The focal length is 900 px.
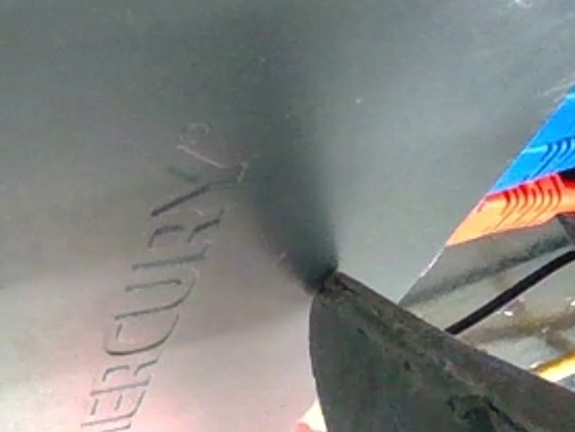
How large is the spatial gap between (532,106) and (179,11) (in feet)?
0.188

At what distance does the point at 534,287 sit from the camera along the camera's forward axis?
269 millimetres

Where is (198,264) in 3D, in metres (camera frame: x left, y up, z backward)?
(0.013, -0.007, -0.130)

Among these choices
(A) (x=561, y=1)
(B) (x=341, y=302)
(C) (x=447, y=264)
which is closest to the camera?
(A) (x=561, y=1)

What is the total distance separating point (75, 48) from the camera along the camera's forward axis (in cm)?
8.4

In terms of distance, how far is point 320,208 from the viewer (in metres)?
0.128

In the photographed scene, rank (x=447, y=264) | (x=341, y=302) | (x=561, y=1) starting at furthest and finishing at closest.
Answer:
(x=447, y=264)
(x=341, y=302)
(x=561, y=1)

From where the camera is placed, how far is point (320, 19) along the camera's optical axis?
0.095 m

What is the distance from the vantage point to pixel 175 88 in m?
0.095

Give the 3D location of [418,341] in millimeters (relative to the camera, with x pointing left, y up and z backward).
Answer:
(-15, -15, -114)

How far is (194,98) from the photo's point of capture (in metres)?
0.097

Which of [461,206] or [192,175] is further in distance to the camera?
[461,206]

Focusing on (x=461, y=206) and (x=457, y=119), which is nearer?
(x=457, y=119)

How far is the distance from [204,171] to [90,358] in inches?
1.95

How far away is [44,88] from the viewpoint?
8.7cm

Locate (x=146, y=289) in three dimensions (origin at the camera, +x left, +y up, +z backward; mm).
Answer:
(21, -11, -131)

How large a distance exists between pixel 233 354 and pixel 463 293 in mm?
107

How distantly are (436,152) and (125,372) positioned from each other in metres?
0.065

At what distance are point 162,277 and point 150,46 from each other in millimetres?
49

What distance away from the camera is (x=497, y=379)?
103 millimetres

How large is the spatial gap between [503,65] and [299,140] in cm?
2.5

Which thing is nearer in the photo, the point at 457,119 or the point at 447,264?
the point at 457,119

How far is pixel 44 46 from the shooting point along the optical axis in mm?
82
